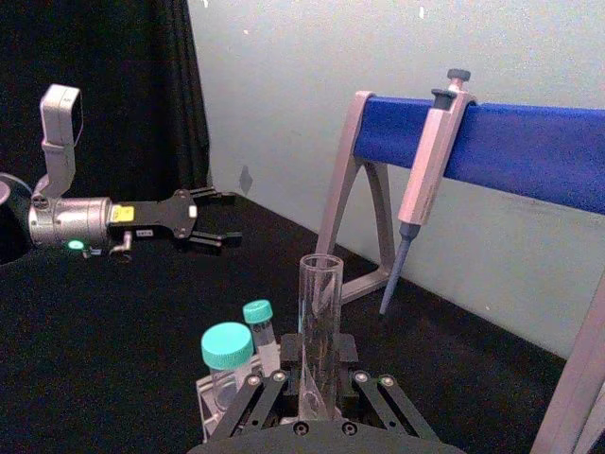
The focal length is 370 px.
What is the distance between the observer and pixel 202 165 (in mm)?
1073

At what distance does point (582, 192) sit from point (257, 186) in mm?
710

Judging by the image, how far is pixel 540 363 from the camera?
0.402 meters

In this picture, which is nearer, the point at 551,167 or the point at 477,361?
the point at 551,167

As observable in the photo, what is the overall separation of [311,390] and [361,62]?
20.32 inches

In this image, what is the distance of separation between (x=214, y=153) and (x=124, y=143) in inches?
9.14

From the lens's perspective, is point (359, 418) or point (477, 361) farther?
point (477, 361)

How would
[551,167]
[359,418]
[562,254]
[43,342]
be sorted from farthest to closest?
1. [43,342]
2. [562,254]
3. [551,167]
4. [359,418]

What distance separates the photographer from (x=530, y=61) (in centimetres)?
37.4

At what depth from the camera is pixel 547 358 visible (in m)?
0.408

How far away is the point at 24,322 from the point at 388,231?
0.503 metres

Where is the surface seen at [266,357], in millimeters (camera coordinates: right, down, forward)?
(-26, 100, 286)

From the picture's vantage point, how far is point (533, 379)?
1.250 ft

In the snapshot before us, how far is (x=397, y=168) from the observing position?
21.55 inches

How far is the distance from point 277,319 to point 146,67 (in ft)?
2.590

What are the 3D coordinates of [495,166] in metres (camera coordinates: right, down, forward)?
(0.161, -0.050, 0.305)

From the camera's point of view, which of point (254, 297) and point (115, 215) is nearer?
point (115, 215)

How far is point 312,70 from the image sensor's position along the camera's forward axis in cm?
64.0

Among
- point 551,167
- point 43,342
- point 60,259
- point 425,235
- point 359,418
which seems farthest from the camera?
point 60,259

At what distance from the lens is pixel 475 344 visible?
1.421 feet

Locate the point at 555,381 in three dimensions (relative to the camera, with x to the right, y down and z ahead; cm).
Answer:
(26.2, 15.9, 37.9)

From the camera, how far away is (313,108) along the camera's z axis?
665mm

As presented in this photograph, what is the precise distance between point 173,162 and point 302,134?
0.499m
